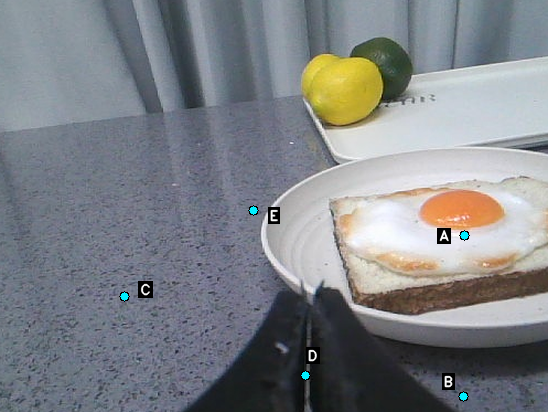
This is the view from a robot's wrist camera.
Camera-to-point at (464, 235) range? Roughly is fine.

10 inches

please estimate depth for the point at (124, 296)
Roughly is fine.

12 inches

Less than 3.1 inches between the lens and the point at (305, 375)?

No

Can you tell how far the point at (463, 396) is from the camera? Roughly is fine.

8 inches

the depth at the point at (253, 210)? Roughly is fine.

15 inches

